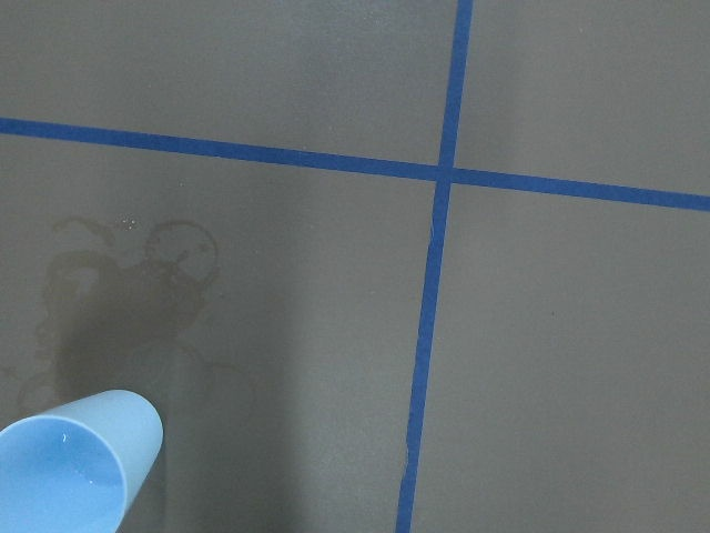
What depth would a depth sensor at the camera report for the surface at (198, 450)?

Looks like 13.4 in.

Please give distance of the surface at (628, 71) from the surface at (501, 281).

Roughly 6.3 in in a straight line.

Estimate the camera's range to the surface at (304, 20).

The surface at (304, 20) sits about 13.0 in away.

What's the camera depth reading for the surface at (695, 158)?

Somewhere near 13.4 in.

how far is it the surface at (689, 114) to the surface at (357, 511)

I'd say 13.6 in.

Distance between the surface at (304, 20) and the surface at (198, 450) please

About 11.4 in, straight-line.

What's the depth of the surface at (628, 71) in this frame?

Looks like 13.2 in.

